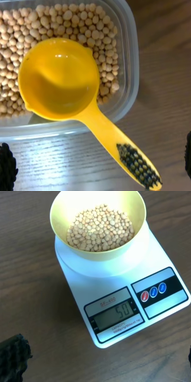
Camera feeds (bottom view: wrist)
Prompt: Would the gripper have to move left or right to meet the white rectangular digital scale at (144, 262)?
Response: right

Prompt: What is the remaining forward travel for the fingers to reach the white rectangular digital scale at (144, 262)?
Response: 17.4 centimeters

